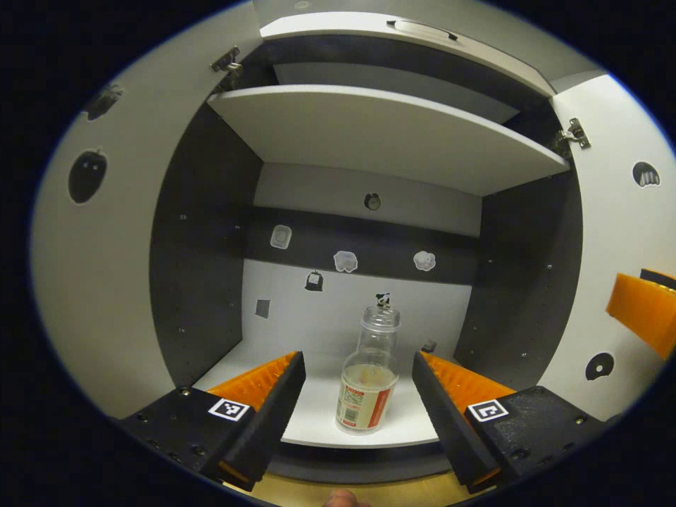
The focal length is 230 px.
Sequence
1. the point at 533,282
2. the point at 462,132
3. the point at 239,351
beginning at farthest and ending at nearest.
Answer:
the point at 239,351 > the point at 533,282 > the point at 462,132

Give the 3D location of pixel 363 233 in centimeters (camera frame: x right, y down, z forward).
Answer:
(4.7, -4.2, 41.1)

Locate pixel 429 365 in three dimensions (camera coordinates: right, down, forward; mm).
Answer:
(56, 80, 116)

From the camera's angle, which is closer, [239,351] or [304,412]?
[304,412]

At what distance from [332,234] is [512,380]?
42.8cm

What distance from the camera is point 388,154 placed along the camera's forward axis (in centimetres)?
32.2

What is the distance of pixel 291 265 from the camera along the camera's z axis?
0.419 m

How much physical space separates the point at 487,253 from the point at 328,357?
401 millimetres

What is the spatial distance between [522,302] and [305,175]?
1.515 ft

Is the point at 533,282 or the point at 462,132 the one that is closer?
the point at 462,132

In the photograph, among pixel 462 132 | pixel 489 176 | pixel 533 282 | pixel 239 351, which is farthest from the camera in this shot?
pixel 239 351

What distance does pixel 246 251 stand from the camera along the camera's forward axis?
16.66 inches

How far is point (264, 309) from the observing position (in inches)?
16.71

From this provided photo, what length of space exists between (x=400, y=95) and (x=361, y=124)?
2.92 inches

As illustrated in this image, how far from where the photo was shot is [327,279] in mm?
415

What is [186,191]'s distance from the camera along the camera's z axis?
0.696 ft

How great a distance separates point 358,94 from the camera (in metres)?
0.181

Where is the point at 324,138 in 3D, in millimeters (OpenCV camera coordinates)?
(-24, -196, 297)

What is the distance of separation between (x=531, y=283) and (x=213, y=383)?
20.13 inches

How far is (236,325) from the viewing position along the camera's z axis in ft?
1.320

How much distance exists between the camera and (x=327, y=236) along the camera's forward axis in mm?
414

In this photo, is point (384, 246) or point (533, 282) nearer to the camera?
point (533, 282)

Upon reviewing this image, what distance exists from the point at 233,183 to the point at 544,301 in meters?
0.511
